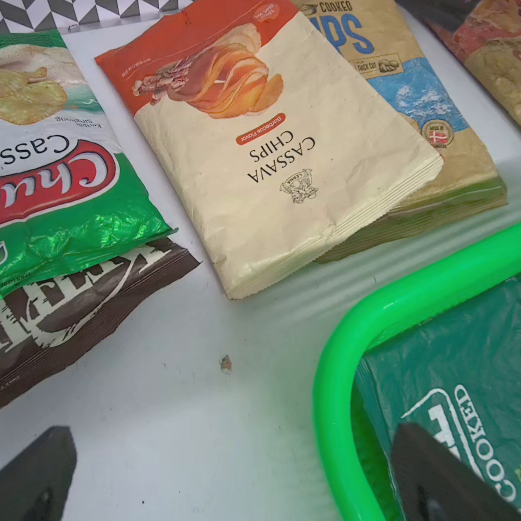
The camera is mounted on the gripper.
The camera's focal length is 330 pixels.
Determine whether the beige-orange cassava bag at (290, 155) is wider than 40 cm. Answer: No.
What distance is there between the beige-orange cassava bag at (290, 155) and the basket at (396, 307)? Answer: 15.7 cm.
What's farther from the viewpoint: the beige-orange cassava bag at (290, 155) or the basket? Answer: The beige-orange cassava bag.
